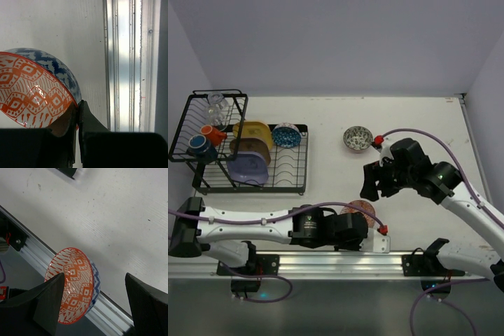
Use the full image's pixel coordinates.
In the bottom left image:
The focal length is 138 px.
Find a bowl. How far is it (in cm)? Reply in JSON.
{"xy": [74, 285], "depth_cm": 24.7}
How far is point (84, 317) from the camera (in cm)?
40.7
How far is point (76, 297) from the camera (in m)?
0.24
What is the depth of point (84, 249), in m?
0.38
